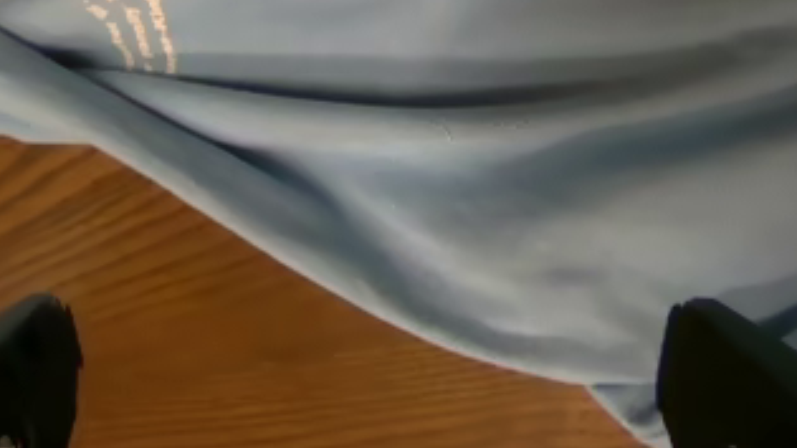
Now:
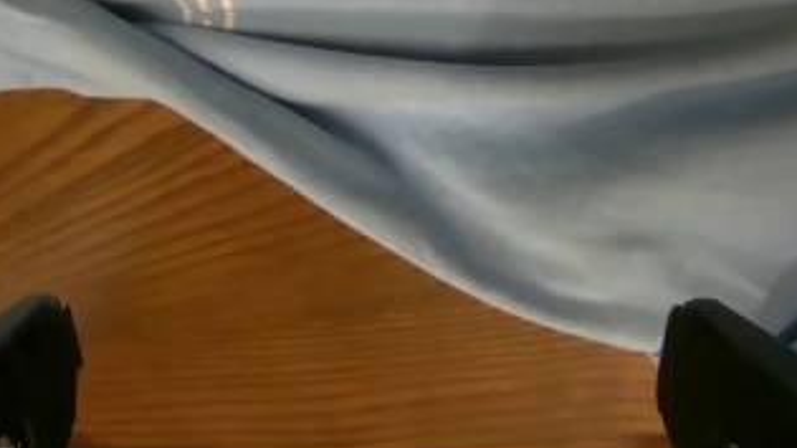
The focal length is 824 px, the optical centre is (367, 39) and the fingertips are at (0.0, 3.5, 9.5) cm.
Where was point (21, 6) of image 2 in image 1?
out of view
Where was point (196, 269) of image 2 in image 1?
[140, 315]
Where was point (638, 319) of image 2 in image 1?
[576, 352]
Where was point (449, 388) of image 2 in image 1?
[395, 426]
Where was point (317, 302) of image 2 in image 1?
[261, 344]
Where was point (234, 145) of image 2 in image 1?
[174, 190]
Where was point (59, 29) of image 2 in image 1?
out of view
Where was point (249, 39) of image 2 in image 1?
[190, 84]
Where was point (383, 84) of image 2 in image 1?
[322, 127]
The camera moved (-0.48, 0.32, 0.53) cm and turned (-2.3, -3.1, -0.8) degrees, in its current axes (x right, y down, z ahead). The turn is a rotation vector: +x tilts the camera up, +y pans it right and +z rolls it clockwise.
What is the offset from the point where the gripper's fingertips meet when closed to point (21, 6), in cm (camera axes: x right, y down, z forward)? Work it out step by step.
Match in image 1: out of view, so can't triangulate
Depth by eye ≈ 28.4 cm
Right of the camera = (x - centre x) * depth / focal length = (21 - 367) * 28.4 / 824 = -11.9 cm
Down from the camera = (y - centre y) * depth / focal length = (6 - 39) * 28.4 / 824 = -1.1 cm
From the fingertips = (right, down, depth) - fingertips = (-11.9, -1.1, 28.4) - (0.0, 3.5, 9.5) = (-11.9, -4.6, 18.9) cm
Would closing now pinch that exact spot? no
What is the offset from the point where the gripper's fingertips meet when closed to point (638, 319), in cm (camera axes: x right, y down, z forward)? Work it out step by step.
Match in image 1: (576, 352)
Lens distortion: small
Corrected for the turn = (576, 352) rotated by (2.3, 3.1, 0.8) degrees = (617, 322)
Parallax in x = 617 - 638 = -21 px
Pixels from centre = 617 - 367 = 250 px
Depth = (focal length * move right - pixels from centre * move ahead) / parallax = (824 * (-0.48) - 250 * 0.53) / (-21) = (-395.52 - 132.5) / (-21) = -528.02 / (-21) = 25.1 cm
Right of the camera = (x - centre x) * depth / focal length = (638 - 367) * 25.1 / 824 = 8.3 cm
Down from the camera = (y - centre y) * depth / focal length = (319 - 39) * 25.1 / 824 = 8.5 cm
From the fingertips = (right, down, depth) - fingertips = (8.3, 8.5, 25.1) - (0.0, 3.5, 9.5) = (8.3, 5.0, 15.6) cm
Would closing now pinch that exact spot? no
